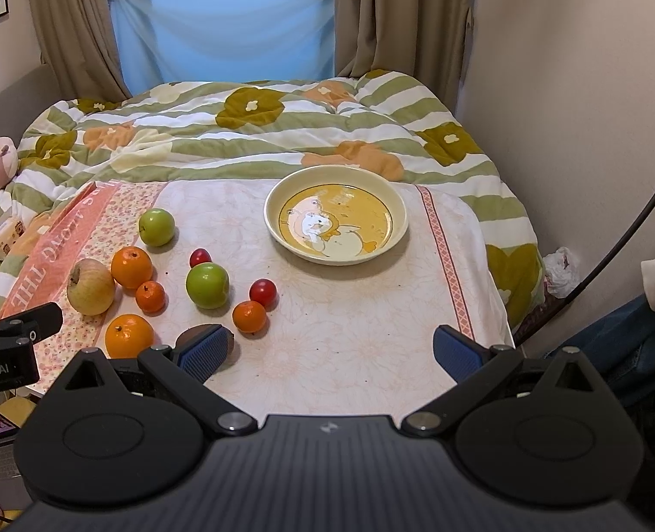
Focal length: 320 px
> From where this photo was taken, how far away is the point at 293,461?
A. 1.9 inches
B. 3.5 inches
A
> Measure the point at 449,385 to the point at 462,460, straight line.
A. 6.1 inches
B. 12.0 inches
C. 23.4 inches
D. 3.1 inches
B
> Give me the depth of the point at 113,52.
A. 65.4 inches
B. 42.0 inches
B
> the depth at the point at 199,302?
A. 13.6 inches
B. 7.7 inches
A
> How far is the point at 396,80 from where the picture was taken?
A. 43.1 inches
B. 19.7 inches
A
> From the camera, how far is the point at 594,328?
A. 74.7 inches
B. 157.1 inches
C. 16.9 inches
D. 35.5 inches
C
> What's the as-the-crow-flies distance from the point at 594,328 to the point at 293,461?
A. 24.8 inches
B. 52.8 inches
A
